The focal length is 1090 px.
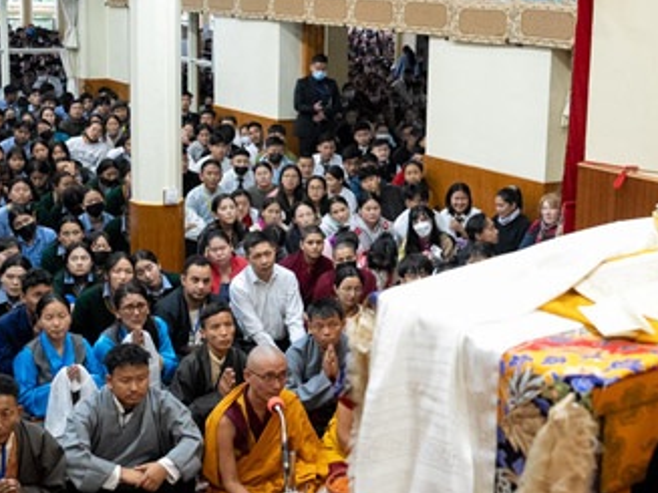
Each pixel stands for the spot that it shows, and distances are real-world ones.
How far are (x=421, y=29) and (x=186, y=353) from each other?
5.56 m

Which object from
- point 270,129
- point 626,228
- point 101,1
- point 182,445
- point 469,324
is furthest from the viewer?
point 101,1

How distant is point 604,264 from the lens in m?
2.24

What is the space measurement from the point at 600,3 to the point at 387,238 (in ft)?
15.2

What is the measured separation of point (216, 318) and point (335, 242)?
2214 mm

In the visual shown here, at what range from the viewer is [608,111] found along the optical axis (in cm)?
368

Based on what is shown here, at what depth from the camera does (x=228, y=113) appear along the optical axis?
15.2 m

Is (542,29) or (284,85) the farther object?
(284,85)

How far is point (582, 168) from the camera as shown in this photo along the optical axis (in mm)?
3742

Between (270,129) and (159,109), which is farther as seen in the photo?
(270,129)

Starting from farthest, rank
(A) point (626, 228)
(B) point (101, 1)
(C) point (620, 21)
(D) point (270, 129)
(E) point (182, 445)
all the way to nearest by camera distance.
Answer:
(B) point (101, 1), (D) point (270, 129), (E) point (182, 445), (C) point (620, 21), (A) point (626, 228)

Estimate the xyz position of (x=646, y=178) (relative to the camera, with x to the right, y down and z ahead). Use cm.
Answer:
(105, -22, 351)

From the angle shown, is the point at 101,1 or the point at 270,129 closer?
the point at 270,129

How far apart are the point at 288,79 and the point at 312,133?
4.86 feet

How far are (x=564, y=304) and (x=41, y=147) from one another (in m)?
9.30

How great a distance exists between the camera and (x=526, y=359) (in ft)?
6.20

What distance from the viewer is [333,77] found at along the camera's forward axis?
14.3 metres

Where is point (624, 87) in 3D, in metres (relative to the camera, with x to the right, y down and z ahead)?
(1.00, -0.54, 3.60)

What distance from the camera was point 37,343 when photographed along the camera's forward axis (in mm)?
5944

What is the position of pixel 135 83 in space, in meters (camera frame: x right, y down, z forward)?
(-1.39, -1.20, 8.20)

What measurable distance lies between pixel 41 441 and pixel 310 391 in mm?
1606

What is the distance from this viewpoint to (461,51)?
10600 millimetres

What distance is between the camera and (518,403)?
6.17 feet
